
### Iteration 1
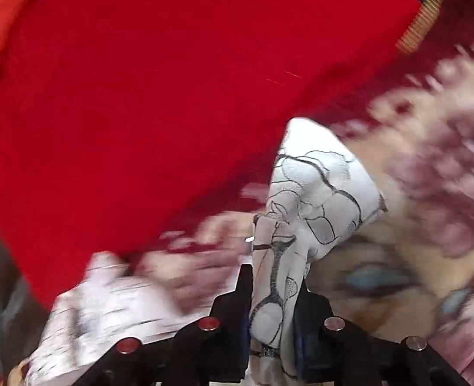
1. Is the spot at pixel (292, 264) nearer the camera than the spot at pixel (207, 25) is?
yes
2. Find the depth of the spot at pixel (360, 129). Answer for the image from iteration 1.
~21.6cm
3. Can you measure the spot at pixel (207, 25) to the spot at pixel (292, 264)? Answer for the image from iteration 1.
~29.6cm

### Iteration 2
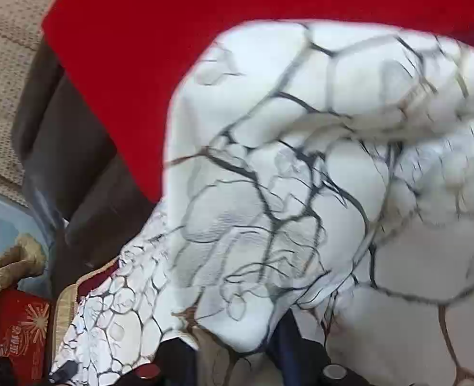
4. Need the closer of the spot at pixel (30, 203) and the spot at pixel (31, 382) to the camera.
the spot at pixel (31, 382)
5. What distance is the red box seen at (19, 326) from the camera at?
~61.6cm

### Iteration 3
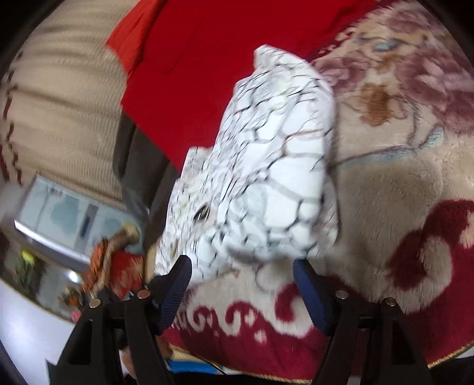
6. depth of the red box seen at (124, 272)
~75.1cm
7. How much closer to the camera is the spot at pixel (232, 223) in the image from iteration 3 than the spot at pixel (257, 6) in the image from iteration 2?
18.4cm
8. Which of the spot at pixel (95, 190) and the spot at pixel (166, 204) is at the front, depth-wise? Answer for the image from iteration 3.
the spot at pixel (166, 204)
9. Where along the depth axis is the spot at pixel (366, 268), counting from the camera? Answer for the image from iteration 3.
~9.1cm
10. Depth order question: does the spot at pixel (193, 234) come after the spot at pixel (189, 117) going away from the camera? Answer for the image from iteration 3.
no
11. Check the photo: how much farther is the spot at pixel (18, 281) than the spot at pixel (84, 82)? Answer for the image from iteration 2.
~24.2cm
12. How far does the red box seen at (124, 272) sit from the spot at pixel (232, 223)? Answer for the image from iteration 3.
~90.3cm
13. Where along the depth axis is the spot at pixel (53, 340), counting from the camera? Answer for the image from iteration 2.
~66.0cm
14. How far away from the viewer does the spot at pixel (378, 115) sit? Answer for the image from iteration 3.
~10.9cm
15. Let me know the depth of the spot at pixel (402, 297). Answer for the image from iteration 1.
~12.1cm
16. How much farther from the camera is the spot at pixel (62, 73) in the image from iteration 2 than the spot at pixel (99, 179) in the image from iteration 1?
21.8cm
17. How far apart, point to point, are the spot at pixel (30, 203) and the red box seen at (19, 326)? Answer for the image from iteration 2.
~52.9cm
